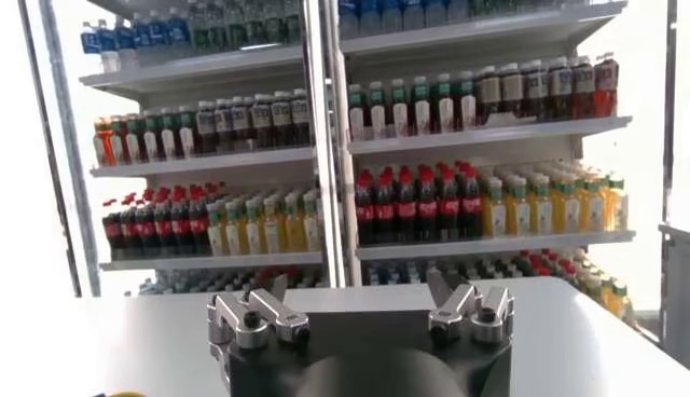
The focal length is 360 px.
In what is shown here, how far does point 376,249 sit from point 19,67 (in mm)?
2318

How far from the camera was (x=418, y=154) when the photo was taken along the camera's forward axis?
148.1 cm

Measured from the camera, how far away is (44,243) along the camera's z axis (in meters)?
2.181

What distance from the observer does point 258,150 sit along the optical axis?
128.0cm

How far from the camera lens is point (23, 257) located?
2.216 m

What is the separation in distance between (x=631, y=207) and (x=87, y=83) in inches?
76.87

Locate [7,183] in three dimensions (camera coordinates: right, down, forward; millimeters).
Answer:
(-2073, -114, 2154)

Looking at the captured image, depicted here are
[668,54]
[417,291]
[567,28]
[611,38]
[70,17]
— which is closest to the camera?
[417,291]

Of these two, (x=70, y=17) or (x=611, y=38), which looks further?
(x=70, y=17)

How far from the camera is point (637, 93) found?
4.368 ft

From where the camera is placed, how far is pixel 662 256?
98.9 centimetres

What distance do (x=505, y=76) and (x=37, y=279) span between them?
2.829m

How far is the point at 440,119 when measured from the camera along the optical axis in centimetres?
117.4

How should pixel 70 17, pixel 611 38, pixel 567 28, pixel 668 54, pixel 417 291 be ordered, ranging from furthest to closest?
pixel 70 17
pixel 611 38
pixel 567 28
pixel 668 54
pixel 417 291

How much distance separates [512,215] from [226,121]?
1.027 metres

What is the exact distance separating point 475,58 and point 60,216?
1.645m

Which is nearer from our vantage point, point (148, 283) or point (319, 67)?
point (319, 67)

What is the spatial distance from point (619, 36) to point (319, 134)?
1216 millimetres

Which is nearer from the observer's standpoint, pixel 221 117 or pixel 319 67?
pixel 319 67

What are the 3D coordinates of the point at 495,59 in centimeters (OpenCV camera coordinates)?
(58.3, -56.8, 141.5)

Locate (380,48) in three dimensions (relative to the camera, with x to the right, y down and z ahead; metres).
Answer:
(0.105, -0.520, 1.201)

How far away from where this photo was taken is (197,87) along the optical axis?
5.073 feet

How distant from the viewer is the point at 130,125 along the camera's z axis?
1.333m
